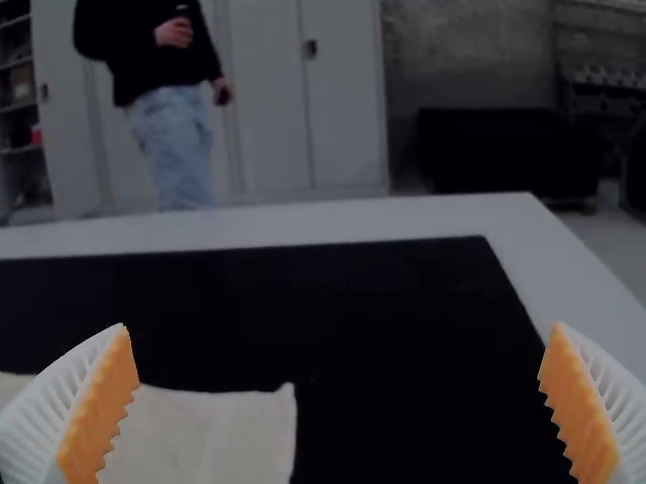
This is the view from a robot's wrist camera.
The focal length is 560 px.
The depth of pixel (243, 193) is 365 cm.
